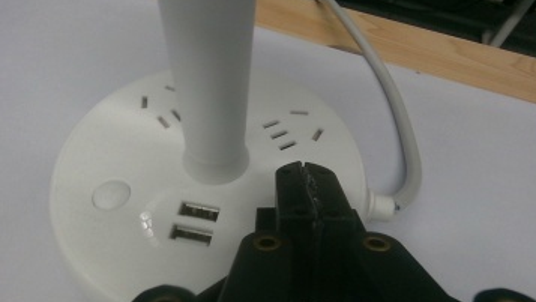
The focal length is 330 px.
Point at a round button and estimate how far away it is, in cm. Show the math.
Position in the image: (111, 196)
Endpoints: (93, 195), (129, 195)
Size in the image = 129 − 93 = 36 px
Actual size ≈ 1.2 cm
Distance = focal length × actual size / size in the image = 330 × 1.2 / 36 = 11.0 cm
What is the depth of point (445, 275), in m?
0.14
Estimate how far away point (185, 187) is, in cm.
11.4
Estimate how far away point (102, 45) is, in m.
0.20
